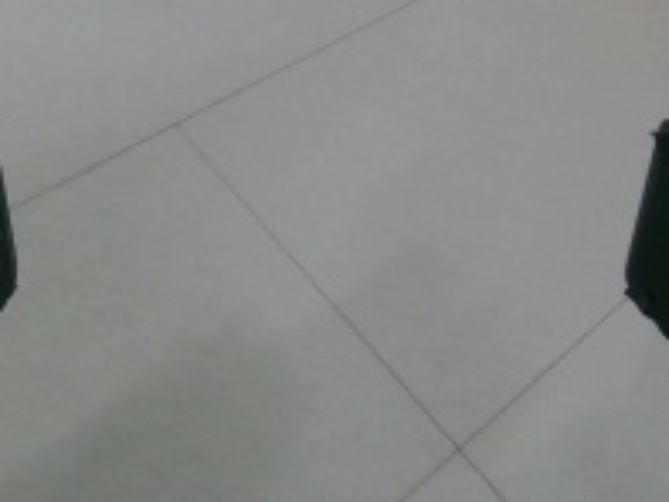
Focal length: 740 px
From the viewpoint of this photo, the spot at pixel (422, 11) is 7.9 inches away.
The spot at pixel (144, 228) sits 5.9 inches from the camera.
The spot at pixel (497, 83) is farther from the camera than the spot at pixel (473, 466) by 2.0 inches.
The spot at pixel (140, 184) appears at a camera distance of 6.2 inches.
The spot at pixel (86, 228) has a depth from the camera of 5.9 inches.
